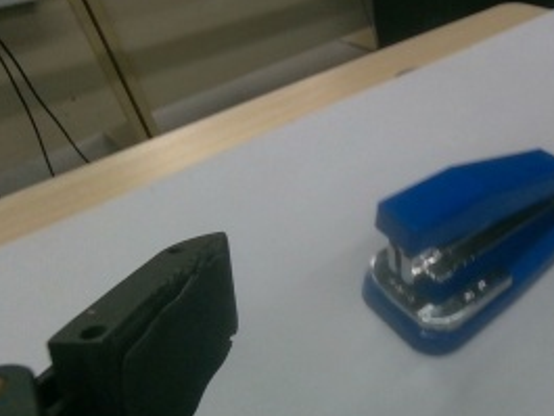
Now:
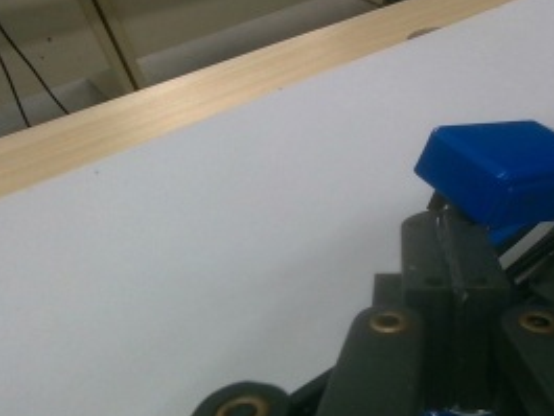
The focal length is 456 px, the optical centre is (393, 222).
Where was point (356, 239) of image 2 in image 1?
[357, 225]
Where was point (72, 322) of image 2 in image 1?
hidden
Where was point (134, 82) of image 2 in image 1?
[148, 132]
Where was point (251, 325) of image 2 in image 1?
[281, 286]
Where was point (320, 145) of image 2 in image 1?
[326, 161]
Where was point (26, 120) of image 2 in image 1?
[51, 170]
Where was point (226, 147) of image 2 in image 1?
[252, 166]
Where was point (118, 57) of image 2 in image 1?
[134, 111]
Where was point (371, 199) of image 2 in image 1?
[367, 197]
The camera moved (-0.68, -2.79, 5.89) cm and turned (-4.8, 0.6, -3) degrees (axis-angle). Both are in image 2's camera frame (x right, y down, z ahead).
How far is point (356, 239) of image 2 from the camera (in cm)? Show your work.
Same point in image 1: (357, 225)
Lens distortion: small
With the camera's turn undone = (357, 225) rotated by (4.8, -0.6, 3) degrees = (353, 185)
Disparity in y = 185 - 239 = -54 px
Pixels from centre = 185 - 222 = -37 px
Depth = (focal length * move down - pixels from centre * move ahead) / disparity = (456 * (-2.79) - (-37) * 5.89) / (-54) = (-1272.24 - (-217.93)) / (-54) = -1054.31 / (-54) = 19.5 cm
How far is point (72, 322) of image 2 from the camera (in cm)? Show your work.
Same point in image 1: hidden, so can't triangulate
Estimated depth: about 16.7 cm
